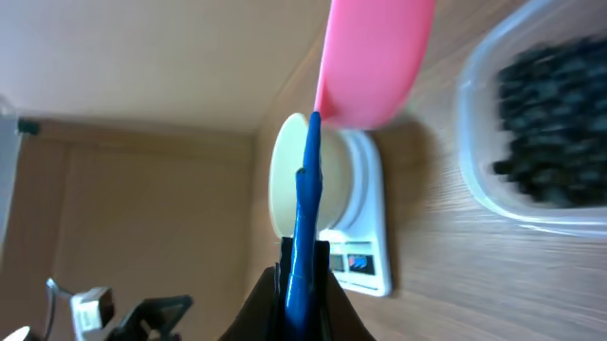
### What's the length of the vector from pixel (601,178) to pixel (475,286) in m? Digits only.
0.151

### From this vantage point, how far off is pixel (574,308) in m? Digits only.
0.190

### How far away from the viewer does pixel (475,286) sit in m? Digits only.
0.255

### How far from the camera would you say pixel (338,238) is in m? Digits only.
0.436

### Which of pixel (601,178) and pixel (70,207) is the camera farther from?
pixel (70,207)

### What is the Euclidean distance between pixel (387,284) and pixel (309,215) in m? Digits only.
0.304

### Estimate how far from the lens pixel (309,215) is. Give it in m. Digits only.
0.081

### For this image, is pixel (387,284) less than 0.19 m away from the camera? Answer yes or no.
No.

